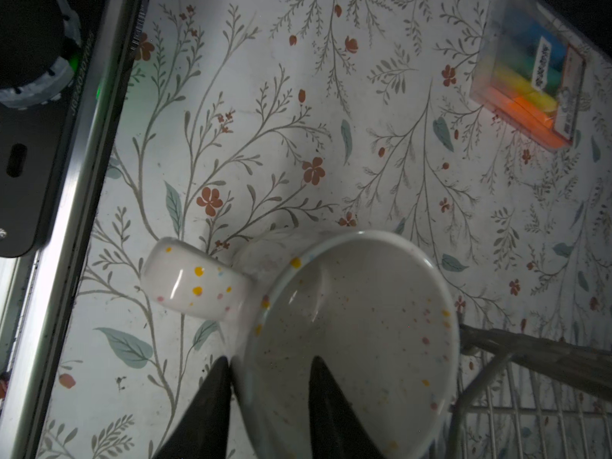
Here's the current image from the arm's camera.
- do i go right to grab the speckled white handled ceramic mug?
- Yes
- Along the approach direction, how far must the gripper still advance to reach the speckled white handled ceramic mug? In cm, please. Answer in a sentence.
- I'd say 3.1 centimeters.
